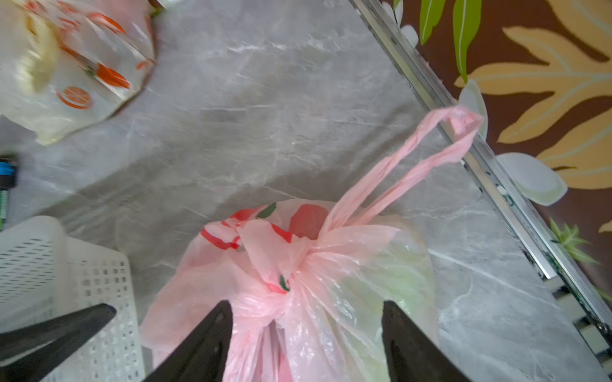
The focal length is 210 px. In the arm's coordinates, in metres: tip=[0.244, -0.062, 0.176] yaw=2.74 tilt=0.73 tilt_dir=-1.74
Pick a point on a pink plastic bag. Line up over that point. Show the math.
Pink plastic bag: at (307, 264)
Where the gripper would land: (323, 288)
Gap right in the picture ≈ -0.012 m
Gap up in the picture ≈ 0.015 m
Picture right, in the arm's axes = (cos(yaw), sin(yaw)) = (cos(2.74), sin(2.74)) = (-0.920, 0.391)
Picture up, in the arm's axes = (-sin(yaw), cos(yaw)) = (-0.391, -0.920)
Move = gap right × picture right + gap up × picture up = -0.012 × (-0.920, 0.391) + 0.015 × (-0.391, -0.920) = (0.005, -0.018) m
Goal = tip + move = (0.244, -0.062) + (0.005, -0.018) = (0.249, -0.080) m
Distance to move = √(0.005² + (-0.018)²) = 0.019 m
Lined up to begin with (within 0.02 m)? 0.019 < 0.02, so yes
